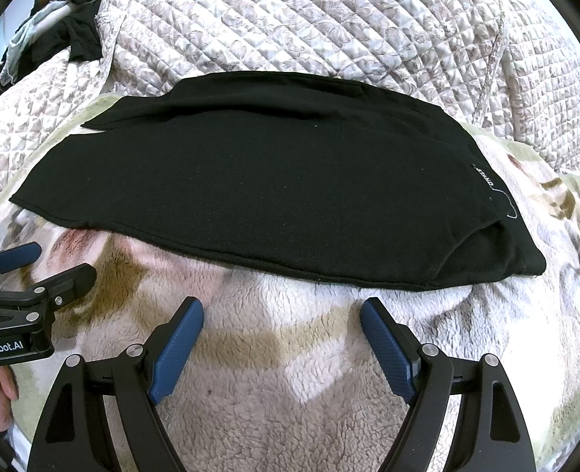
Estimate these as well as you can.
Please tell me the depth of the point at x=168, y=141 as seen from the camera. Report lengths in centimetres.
roughly 21cm
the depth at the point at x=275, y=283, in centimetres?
roughly 12cm
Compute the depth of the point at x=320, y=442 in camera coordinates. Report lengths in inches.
roughly 3in
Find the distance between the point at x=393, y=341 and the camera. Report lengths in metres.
roughly 0.08m
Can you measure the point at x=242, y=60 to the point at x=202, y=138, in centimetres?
roughly 24cm
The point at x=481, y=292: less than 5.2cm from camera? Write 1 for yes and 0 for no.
0
